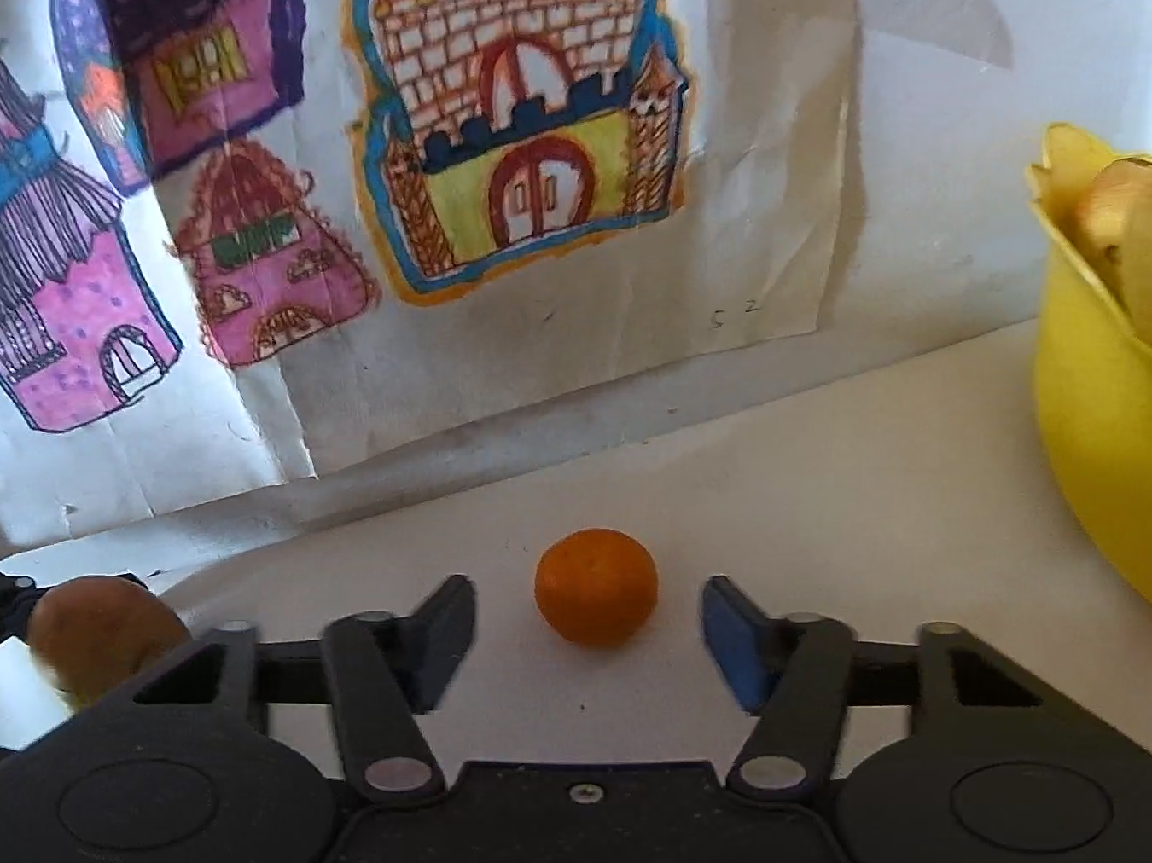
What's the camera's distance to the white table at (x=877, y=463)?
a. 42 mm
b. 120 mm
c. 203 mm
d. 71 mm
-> c.
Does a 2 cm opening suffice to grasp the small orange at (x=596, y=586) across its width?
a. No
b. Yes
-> a.
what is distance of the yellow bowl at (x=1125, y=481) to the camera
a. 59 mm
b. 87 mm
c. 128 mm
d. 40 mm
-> c.
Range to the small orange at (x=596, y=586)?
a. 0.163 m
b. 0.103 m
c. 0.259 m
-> a.
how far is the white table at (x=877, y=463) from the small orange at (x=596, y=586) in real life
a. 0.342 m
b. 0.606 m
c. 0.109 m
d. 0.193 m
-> c.
